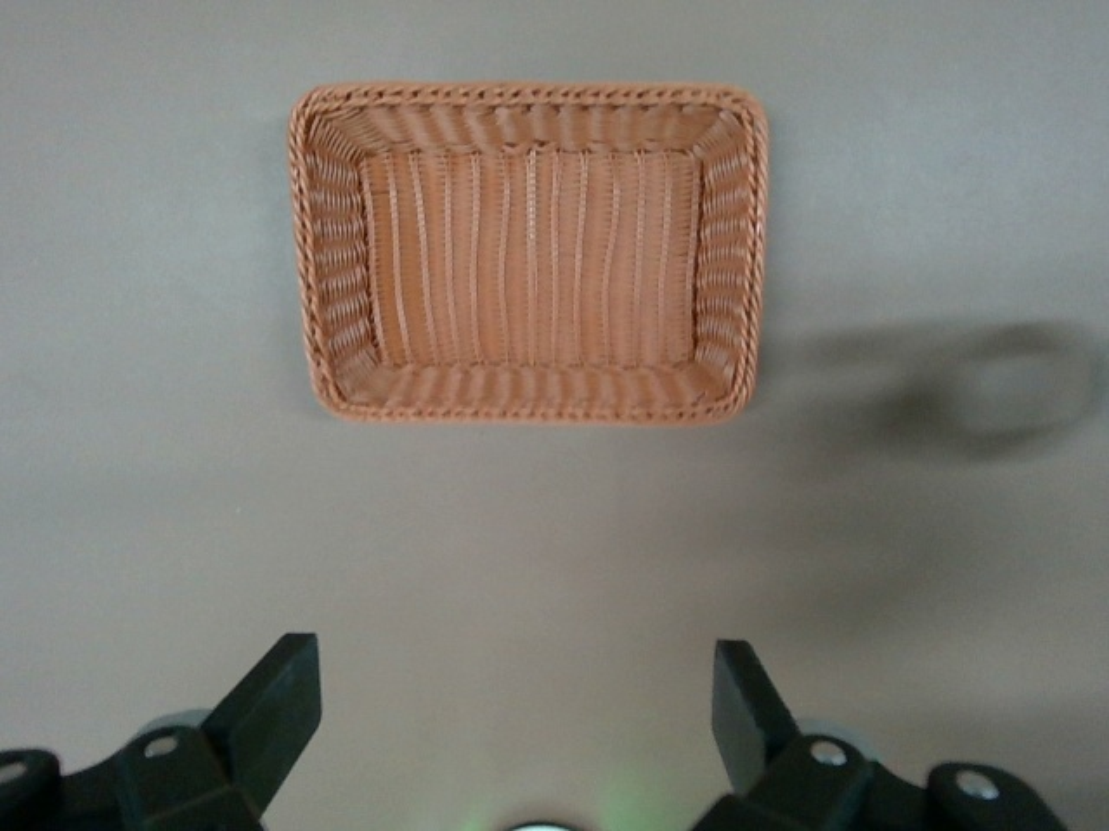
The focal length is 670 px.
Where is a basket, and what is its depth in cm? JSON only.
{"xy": [525, 251], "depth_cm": 55.0}
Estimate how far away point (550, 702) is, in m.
0.66
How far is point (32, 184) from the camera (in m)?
0.55
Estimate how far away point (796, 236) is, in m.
0.55
